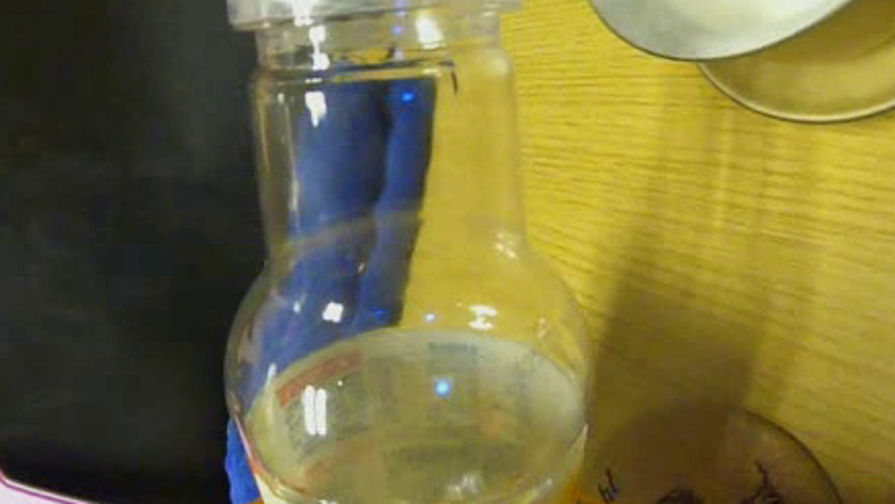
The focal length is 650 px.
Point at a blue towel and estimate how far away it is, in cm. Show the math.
Pixel: (365, 148)
Endpoints: (292, 215), (415, 234)
Apparent size = sqrt((415 - 292)^2 + (234 - 215)^2) = 124 px
Real size: about 1.7 cm
Distance from the camera = focal length * real size / apparent size = 650 * 1.7 / 124 = 8.9 cm
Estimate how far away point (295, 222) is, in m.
0.089
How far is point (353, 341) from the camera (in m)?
0.090
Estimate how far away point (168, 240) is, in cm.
46.3
